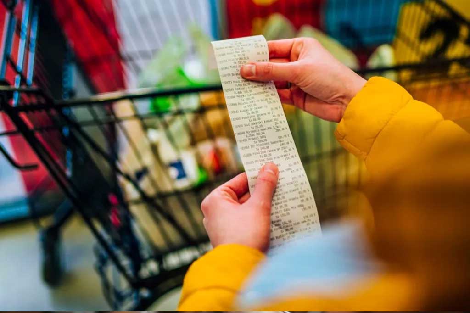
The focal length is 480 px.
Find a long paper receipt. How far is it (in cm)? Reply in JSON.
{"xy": [266, 139], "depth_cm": 51.3}
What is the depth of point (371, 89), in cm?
52.5
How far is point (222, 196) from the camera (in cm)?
49.5
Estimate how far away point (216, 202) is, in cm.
49.1
